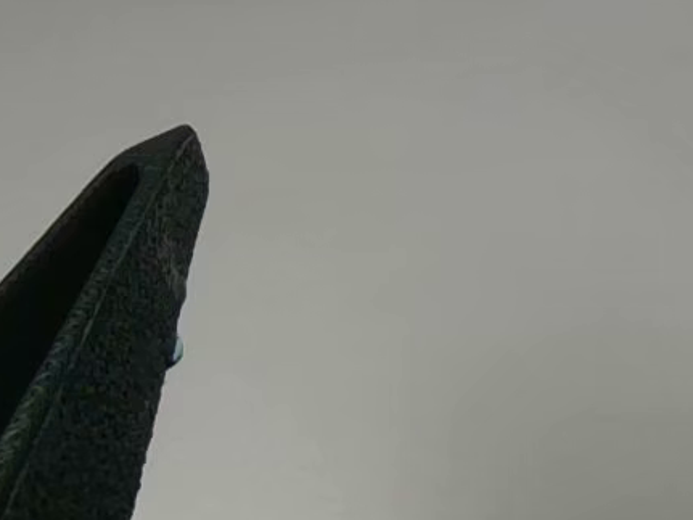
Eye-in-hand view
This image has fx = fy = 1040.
which one is more distant the surface at 94,118 or the surface at 451,449
Answer in a sentence.
Seen from the camera, of the surface at 94,118 and the surface at 451,449 the further one is the surface at 94,118.

Checking: how far is the surface at 479,466 from my camera right now? (Unit: cm) Round it. Answer in a sentence.
From the lens, the surface at 479,466 is about 24 cm away.

I'm trying to tell which is farther from the camera, the surface at 489,193 or the surface at 441,13. Answer in a sentence.
Of the surface at 489,193 and the surface at 441,13, the one farther from the camera is the surface at 441,13.

What distance separates the surface at 481,26 from the camera? (Unit: cm) Round it. Answer in a sentence.
In this image, the depth of the surface at 481,26 is roughly 36 cm.

